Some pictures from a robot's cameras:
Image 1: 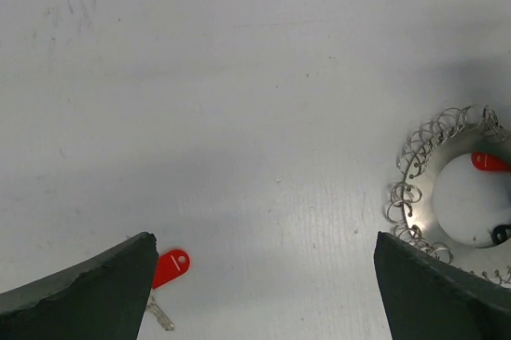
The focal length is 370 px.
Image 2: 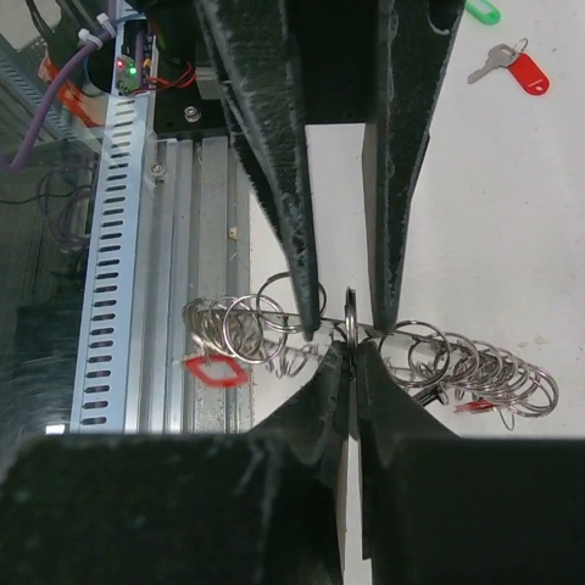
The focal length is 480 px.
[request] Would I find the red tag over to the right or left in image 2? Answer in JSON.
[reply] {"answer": "right"}
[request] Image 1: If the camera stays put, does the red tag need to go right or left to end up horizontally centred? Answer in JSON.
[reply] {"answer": "right"}
